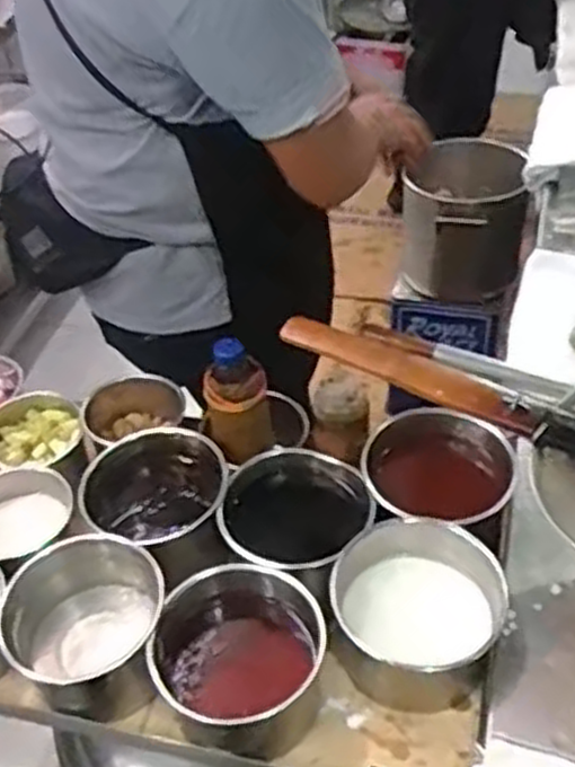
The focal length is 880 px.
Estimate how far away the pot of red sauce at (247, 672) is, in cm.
80.7
